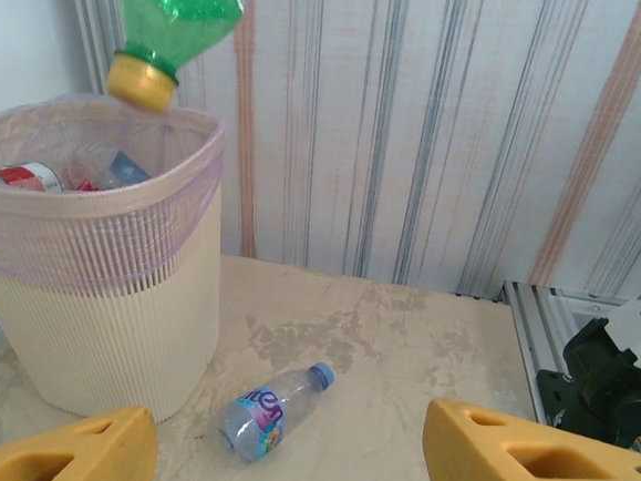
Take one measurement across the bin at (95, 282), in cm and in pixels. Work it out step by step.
Physical span ≈ 37.2 cm
Edge pixels: (70, 411), (79, 97)
Span in the image = √((79 - 70)² + (411 - 97)²) = 314 px
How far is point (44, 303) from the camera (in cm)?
38.7
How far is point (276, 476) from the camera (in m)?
0.45
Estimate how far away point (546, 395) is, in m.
0.53
